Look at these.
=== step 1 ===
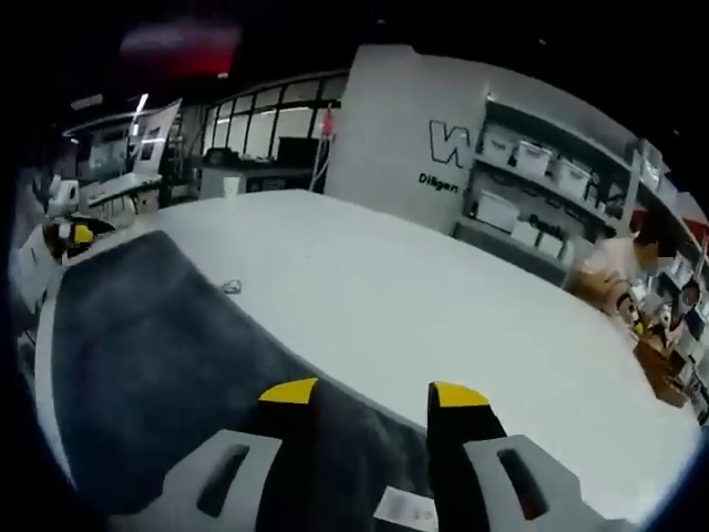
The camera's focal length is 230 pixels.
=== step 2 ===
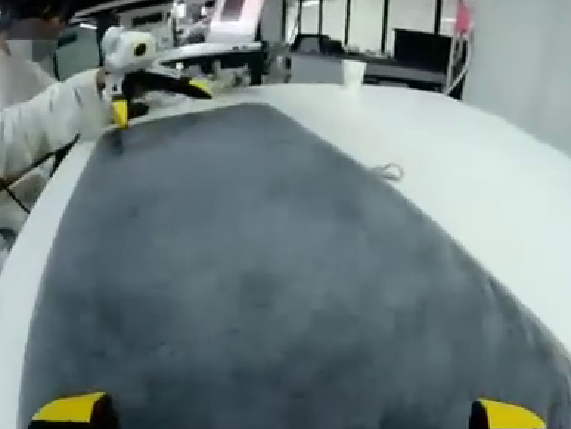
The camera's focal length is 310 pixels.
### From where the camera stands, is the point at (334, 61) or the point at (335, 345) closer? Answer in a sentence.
Between the point at (334, 61) and the point at (335, 345), the one more in the foreground is the point at (335, 345).

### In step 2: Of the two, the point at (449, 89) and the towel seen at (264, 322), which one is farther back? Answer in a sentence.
Of the point at (449, 89) and the towel seen at (264, 322), the more distant from the viewpoint is the point at (449, 89).

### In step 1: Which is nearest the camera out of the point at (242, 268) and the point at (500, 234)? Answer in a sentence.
Between the point at (242, 268) and the point at (500, 234), the one more in the foreground is the point at (242, 268).

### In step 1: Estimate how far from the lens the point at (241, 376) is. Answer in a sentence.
From the look of it, the point at (241, 376) is 7.6 inches from the camera.

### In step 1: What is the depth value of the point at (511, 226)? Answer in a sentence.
The photo places the point at (511, 226) at a depth of 71.1 inches.

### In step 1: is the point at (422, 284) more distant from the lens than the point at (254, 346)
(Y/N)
Y

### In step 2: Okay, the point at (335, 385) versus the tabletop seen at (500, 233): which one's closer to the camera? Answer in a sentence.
Weighing the point at (335, 385) against the tabletop seen at (500, 233) for camera distance, the nearer is the point at (335, 385).

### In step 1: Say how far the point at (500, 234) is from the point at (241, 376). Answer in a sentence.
The point at (500, 234) and the point at (241, 376) sit about 82.2 inches from each other.

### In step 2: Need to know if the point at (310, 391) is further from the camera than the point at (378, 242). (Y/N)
N

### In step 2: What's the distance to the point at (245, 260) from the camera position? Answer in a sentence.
The distance from the camera to the point at (245, 260) comes out to 8.4 inches.

